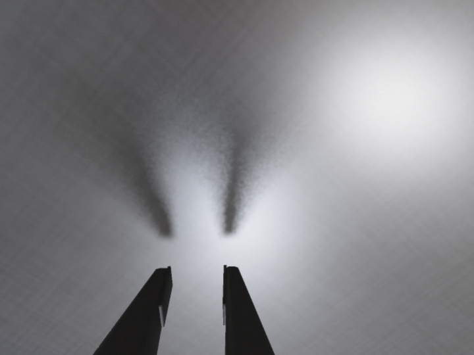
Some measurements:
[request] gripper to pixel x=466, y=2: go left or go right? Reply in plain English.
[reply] Going by the photo, right.
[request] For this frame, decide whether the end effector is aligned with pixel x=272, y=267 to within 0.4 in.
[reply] no
